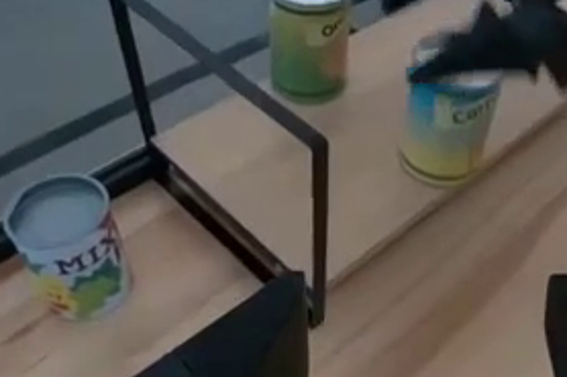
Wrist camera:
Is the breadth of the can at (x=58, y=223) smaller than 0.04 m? no
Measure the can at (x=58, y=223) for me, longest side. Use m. about 0.099 m
